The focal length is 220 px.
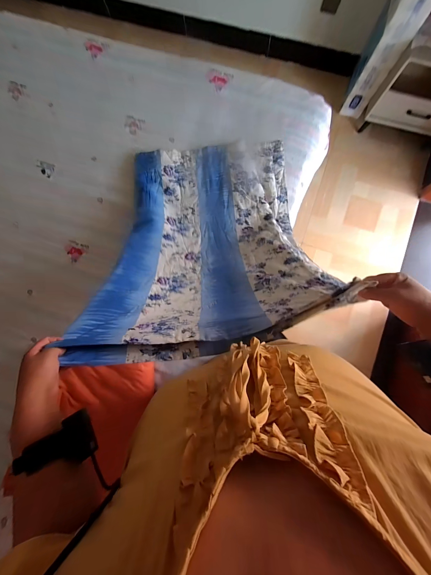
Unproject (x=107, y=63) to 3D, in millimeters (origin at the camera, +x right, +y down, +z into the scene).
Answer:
(-512, -1067, 1058)

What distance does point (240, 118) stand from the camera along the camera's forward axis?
99.4 centimetres

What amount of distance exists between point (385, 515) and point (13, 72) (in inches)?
72.03

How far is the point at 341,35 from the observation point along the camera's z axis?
55.01 inches

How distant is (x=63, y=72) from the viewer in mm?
1043

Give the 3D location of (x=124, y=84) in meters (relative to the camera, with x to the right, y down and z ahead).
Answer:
(-0.422, -0.946, 1.036)

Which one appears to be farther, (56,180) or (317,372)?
(56,180)

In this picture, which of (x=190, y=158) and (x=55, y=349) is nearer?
(x=55, y=349)

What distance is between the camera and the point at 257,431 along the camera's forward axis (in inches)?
6.97

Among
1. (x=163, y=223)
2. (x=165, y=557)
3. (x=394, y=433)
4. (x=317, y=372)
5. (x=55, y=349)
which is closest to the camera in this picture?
(x=165, y=557)

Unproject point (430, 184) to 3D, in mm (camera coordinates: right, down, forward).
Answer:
(1357, -652, 1405)

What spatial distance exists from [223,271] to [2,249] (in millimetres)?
1055

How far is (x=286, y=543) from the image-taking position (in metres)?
0.136

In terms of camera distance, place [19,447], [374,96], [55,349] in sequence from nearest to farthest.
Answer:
[19,447]
[55,349]
[374,96]

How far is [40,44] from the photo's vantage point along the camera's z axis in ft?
3.448

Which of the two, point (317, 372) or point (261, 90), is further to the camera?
point (261, 90)

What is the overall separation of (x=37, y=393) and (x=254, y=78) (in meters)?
1.368

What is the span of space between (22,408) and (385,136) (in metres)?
2.304

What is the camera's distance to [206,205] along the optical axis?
37.38 inches

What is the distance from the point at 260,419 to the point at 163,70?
1.444 m

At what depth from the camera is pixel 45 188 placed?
974 mm

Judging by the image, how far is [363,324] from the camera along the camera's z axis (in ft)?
4.250

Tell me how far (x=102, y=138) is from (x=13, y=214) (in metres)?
0.509
